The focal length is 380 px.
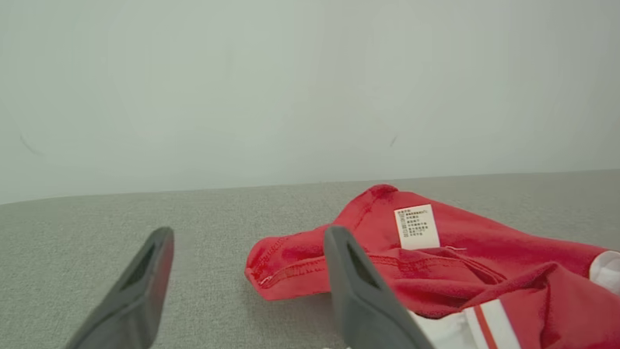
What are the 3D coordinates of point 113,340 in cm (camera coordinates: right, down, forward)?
(-3.7, 3.1, 6.4)

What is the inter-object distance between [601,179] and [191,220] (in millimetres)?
503

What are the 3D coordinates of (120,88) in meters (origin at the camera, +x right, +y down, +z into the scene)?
(-0.262, -0.122, 0.500)

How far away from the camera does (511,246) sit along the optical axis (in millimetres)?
284

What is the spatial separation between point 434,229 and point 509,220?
0.151m

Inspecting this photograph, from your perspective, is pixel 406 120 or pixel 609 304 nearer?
pixel 609 304

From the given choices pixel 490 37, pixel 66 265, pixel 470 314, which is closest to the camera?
pixel 470 314

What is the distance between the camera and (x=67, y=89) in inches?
18.98

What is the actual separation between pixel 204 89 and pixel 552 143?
1.887 feet

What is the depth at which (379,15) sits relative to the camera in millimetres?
552

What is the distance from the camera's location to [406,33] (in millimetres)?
570

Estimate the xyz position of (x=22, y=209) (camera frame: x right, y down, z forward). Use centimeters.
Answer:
(-31.7, 3.8, 36.7)

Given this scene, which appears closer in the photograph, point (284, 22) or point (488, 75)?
point (284, 22)

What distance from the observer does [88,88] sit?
488 mm

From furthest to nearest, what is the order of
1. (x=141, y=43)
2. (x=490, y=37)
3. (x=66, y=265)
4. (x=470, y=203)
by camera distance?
(x=490, y=37) → (x=141, y=43) → (x=470, y=203) → (x=66, y=265)

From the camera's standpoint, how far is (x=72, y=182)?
20.73 inches

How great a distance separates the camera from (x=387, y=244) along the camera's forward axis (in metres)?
0.277

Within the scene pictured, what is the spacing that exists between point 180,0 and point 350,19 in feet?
0.747

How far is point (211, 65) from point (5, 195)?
376 millimetres

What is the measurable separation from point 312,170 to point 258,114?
0.126m

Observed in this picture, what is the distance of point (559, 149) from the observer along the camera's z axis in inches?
27.71

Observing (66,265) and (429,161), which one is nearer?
(66,265)

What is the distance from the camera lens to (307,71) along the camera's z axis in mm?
555
